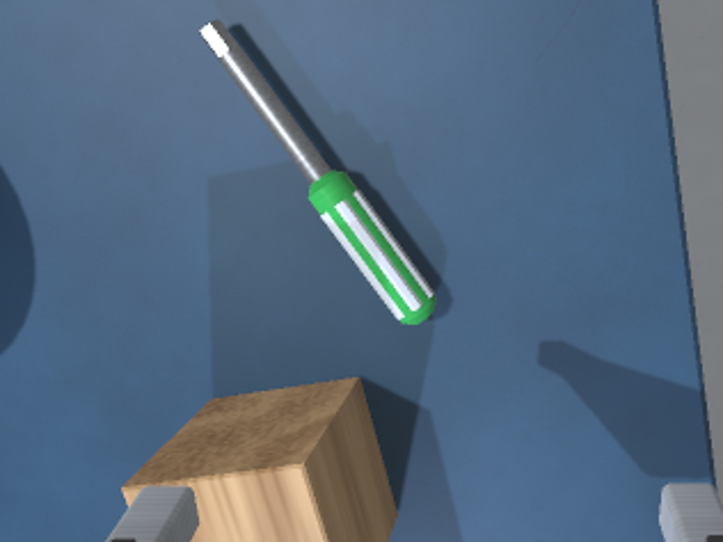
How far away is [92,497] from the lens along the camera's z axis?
0.319m

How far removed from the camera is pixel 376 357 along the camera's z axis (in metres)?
0.266

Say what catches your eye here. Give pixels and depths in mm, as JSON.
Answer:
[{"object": "block", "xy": [275, 513], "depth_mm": 223}, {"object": "screwdriver", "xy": [330, 190], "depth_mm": 235}]

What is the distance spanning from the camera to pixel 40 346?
0.303 metres

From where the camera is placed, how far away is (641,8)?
20.6cm

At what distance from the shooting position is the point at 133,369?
29.5cm

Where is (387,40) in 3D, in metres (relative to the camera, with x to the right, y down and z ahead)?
(0.009, -0.073, 0.231)

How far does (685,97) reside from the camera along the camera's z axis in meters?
0.856

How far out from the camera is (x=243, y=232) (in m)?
0.265

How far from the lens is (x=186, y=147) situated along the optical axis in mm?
261
